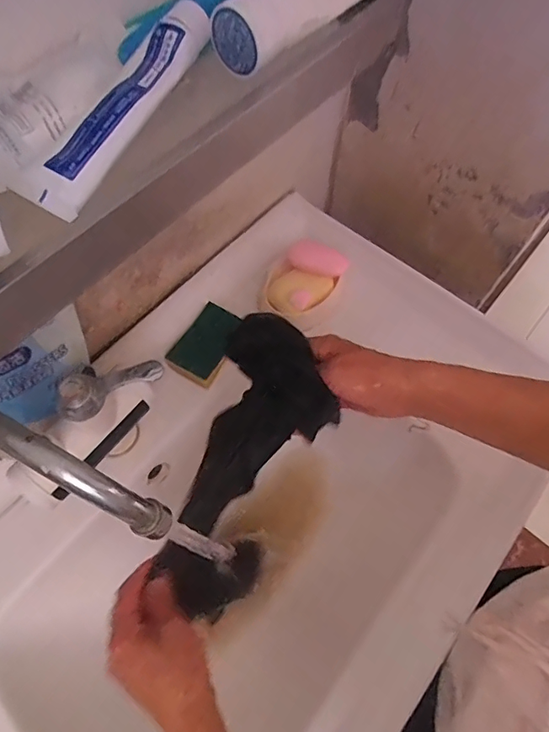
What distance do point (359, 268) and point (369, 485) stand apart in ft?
1.03

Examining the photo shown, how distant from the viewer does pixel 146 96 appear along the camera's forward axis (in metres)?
0.28

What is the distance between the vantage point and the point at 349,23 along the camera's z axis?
341mm

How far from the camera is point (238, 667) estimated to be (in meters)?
0.62

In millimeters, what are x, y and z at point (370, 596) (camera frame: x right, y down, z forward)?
(133, 321, 673)

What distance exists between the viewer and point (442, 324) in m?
0.61

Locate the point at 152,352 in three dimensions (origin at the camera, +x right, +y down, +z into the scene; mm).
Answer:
(-152, -17, 592)

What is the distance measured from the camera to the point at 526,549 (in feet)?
3.94

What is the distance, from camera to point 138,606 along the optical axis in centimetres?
41.5

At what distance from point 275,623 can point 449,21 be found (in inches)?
29.01

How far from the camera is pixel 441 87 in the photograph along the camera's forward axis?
0.53 metres

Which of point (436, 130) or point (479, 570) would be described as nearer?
point (436, 130)

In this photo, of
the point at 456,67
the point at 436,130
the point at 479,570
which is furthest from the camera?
the point at 479,570

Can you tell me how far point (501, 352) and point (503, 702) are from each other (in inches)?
15.33

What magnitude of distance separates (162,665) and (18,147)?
1.244 ft

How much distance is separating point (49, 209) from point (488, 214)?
0.51 metres

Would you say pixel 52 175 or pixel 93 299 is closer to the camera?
pixel 52 175

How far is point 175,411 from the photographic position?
1.881 ft

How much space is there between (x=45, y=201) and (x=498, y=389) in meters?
0.35

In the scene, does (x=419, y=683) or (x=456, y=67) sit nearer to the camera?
(x=456, y=67)

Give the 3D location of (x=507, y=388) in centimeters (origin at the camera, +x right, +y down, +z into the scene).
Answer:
(18.4, 1.7, 37.6)

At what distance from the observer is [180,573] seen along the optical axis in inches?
18.11

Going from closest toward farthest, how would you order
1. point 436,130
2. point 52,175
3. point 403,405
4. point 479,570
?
point 52,175, point 403,405, point 436,130, point 479,570
